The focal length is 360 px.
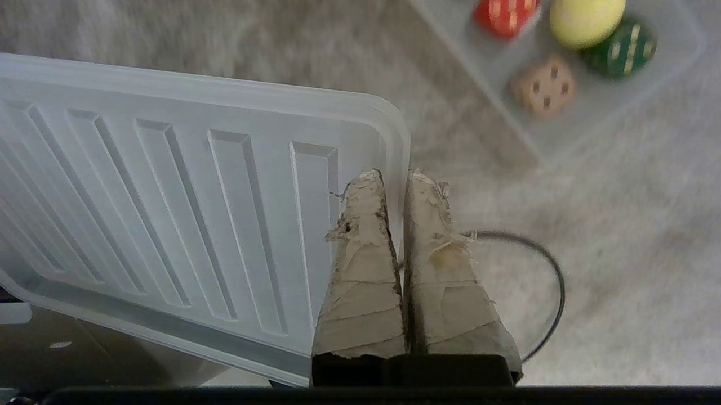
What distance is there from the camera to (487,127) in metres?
0.433

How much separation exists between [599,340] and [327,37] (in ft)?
1.924

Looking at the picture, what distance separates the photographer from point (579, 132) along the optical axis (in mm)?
428

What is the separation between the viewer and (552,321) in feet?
1.784

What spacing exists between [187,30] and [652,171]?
23.00 inches

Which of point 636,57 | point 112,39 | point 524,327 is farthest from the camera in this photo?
point 524,327

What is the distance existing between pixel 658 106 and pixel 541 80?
0.174 m

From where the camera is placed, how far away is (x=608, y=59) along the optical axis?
357 millimetres

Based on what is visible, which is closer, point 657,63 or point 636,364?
point 657,63

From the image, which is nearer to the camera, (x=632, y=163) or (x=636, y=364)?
(x=632, y=163)

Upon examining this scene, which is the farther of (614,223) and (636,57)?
(614,223)

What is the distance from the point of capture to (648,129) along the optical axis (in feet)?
1.412

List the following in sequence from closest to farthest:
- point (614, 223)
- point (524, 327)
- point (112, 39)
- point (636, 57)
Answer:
point (636, 57), point (112, 39), point (614, 223), point (524, 327)

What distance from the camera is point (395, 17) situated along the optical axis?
1.285ft

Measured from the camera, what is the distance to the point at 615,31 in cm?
34.8

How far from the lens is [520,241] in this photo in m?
0.492

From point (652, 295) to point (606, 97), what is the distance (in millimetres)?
311

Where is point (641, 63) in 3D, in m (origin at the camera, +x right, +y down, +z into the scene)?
(0.279, -0.141, 0.359)

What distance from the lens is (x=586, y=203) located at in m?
0.468

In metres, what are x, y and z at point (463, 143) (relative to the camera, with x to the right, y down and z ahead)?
(0.123, -0.074, 0.442)

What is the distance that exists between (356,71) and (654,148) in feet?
1.233

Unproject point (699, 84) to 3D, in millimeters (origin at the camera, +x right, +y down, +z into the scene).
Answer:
(386, -137, 411)

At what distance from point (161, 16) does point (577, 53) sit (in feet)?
1.512
